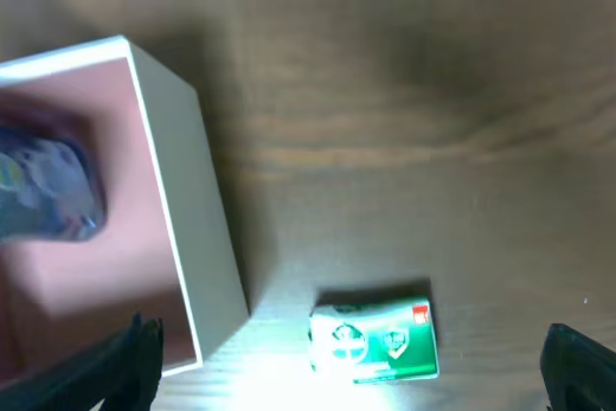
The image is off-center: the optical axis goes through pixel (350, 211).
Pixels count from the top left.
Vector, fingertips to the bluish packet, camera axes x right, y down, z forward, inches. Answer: (-7.8, -1.6, 5.9)
